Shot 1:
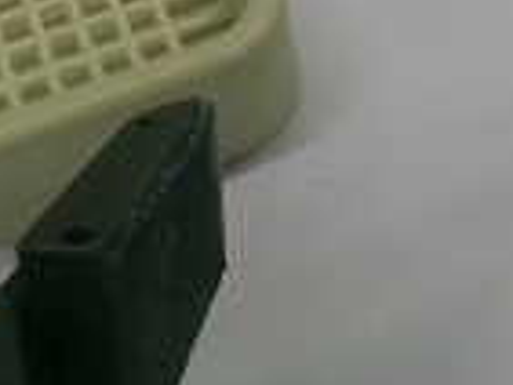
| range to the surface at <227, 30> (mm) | 171 |
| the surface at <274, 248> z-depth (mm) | 167 |
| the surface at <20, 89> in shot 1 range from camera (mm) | 165 |
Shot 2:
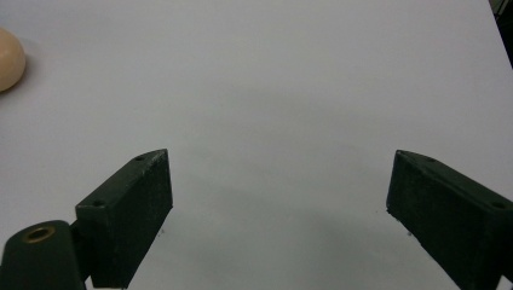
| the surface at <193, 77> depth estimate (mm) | 167 |
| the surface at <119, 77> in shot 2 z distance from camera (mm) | 164 |
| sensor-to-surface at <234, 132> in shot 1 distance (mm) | 170 |
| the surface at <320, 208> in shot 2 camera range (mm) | 125 |
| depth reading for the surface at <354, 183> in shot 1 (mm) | 173 |
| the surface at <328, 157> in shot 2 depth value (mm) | 140 |
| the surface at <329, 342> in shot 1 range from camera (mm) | 157 |
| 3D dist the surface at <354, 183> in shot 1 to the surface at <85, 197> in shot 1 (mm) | 100 |
